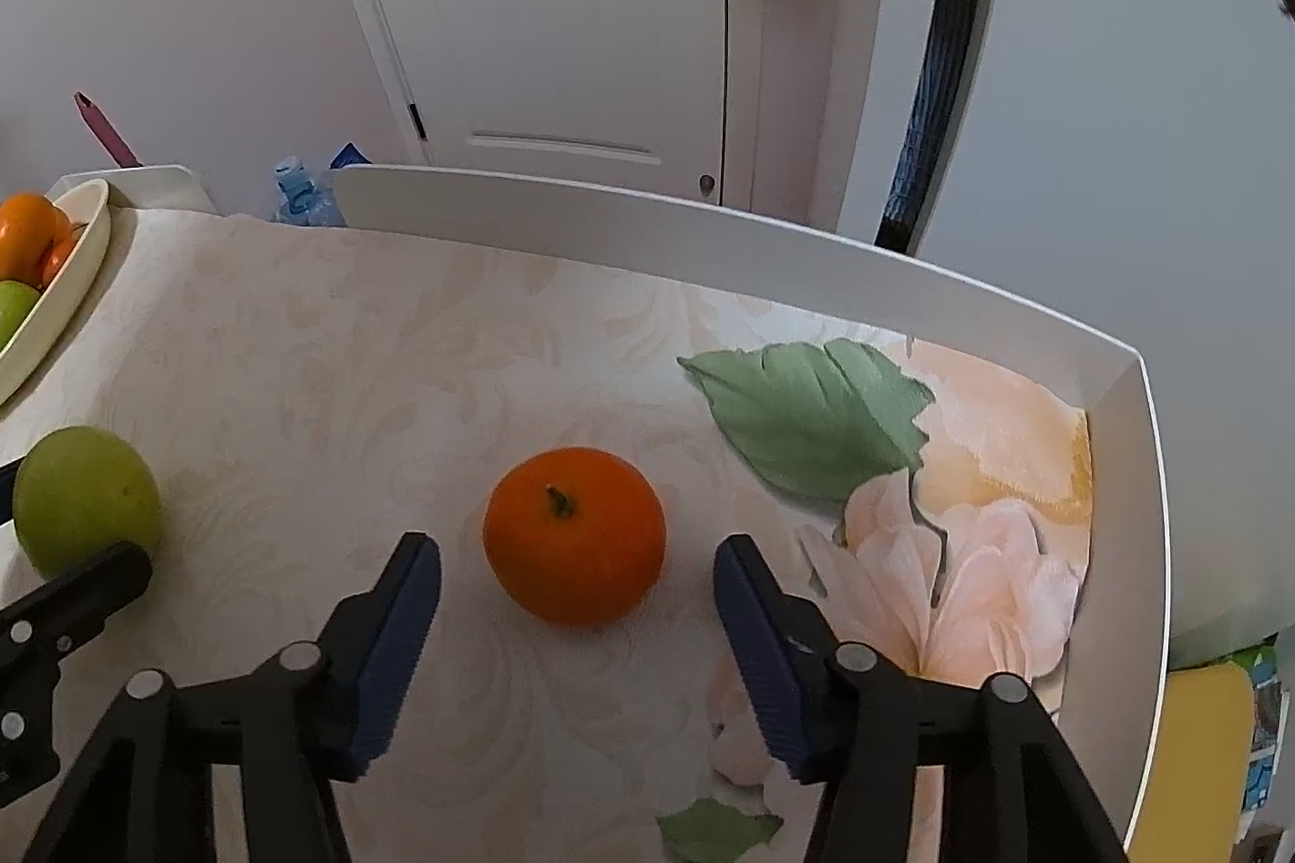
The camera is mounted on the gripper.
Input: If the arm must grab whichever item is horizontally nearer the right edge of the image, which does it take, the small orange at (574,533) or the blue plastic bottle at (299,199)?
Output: the small orange
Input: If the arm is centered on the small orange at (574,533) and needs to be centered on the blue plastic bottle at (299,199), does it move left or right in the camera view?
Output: left
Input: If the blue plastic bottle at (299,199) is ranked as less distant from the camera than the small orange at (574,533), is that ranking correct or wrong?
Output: wrong
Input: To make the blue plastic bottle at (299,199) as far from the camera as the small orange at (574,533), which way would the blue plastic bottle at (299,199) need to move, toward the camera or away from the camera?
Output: toward the camera
